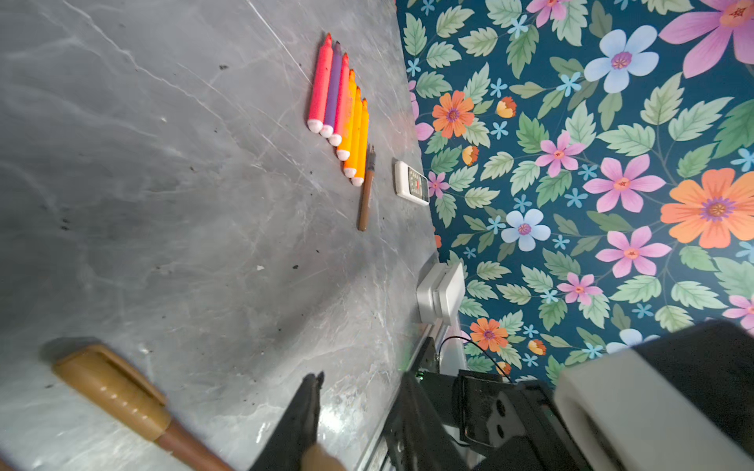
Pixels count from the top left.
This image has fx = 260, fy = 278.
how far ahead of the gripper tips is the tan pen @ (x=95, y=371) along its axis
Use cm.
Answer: 1.7 cm
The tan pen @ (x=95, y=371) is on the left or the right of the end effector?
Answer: left
